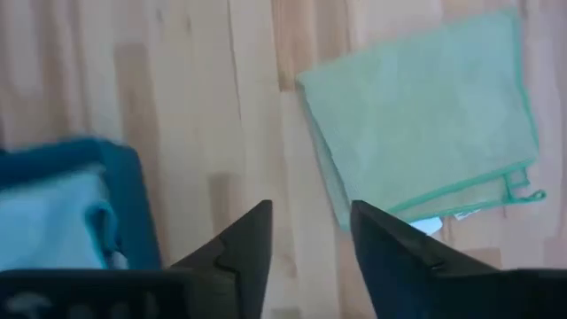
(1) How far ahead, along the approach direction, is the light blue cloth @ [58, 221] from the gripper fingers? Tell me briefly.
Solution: About 0.149 metres along the axis.
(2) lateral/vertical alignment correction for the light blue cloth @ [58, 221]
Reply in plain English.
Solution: 0.238 metres to the left and 0.100 metres down in the end effector's frame.
